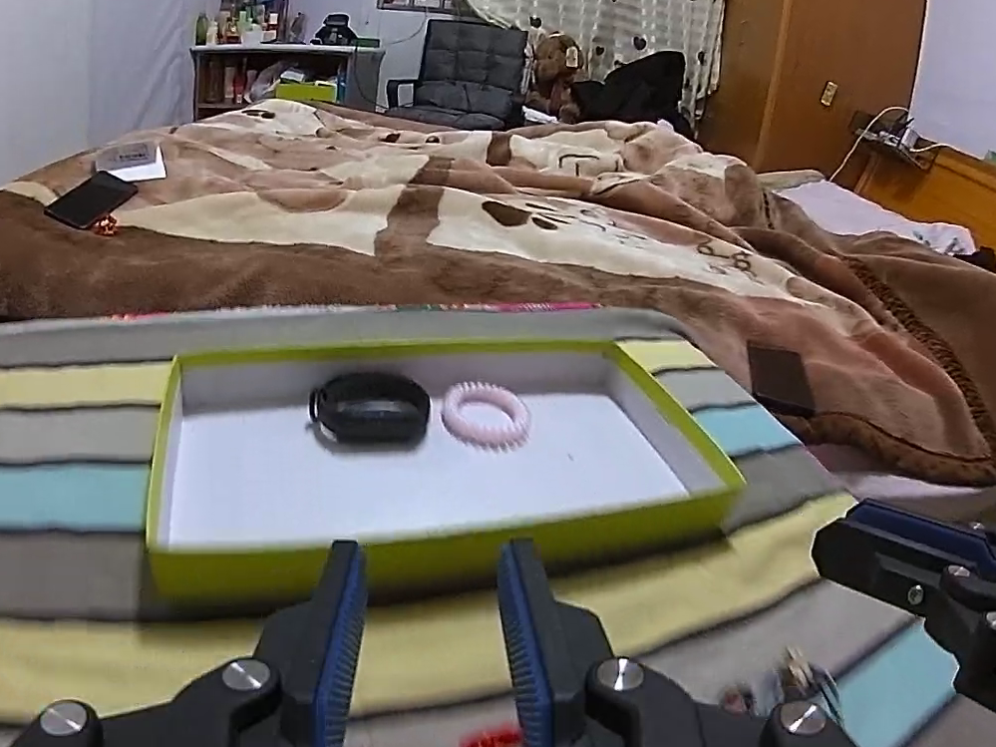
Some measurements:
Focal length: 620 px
Query: To help a person at the camera spot the black wristband, should I tell them it's left or right of the phone?
Result: right
Query: Using a depth slice that isolates whichever of the black wristband and the phone is nearer, would the slice contain the phone?
Result: no
Query: Someone directly behind the camera, looking where it looks, wants to face the phone. Should they turn right or left?
Result: left
Query: To crop the phone out of the photo while keeping the black wristband, which edge should you trim from: top or bottom?
Result: top
